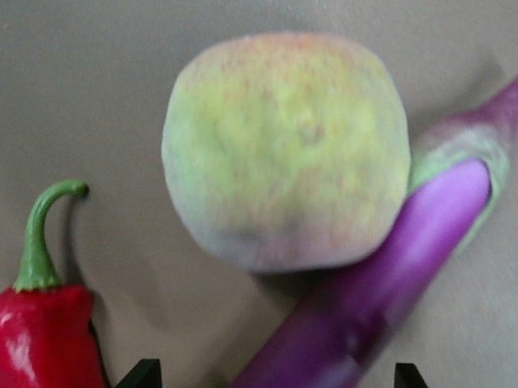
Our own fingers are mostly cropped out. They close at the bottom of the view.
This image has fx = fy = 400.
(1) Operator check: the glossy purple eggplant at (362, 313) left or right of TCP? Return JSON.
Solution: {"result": "right"}
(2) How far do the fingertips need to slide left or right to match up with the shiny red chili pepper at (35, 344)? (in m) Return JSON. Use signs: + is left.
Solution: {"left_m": 0.099}
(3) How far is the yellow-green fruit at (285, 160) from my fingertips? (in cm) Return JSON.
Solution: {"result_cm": 10.6}
